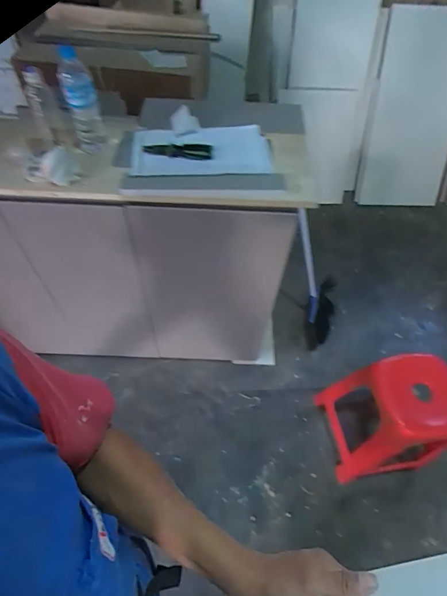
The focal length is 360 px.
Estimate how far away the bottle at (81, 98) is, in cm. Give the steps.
Opposite edges: (63, 45), (98, 150)
Physical size parallel to the image plane ≈ 25.5 cm
Size in pixels = √((98 − 63)² + (150 − 45)²) = 111 px
Distance = focal length × physical size ÷ size in pixels = 360 × 25.5 ÷ 111 = 82.7 cm
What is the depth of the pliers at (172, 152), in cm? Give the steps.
Opposite edges: (143, 151), (212, 151)
Physical size parallel to the image plane ≈ 17.3 cm
Size in pixels = 212 − 143 = 69 px
Distance = focal length × physical size ÷ size in pixels = 360 × 17.3 ÷ 69 = 90.3 cm
